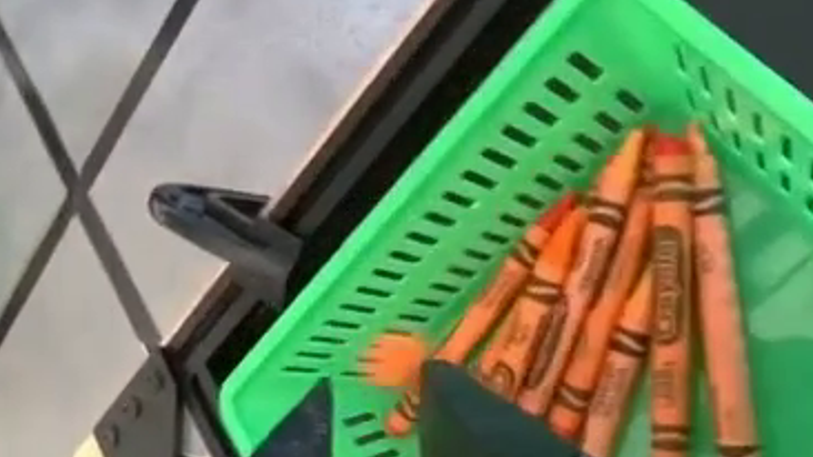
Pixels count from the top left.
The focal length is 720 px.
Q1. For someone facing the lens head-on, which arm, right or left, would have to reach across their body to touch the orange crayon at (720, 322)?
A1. right

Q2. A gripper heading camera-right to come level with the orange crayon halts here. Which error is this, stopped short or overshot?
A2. stopped short

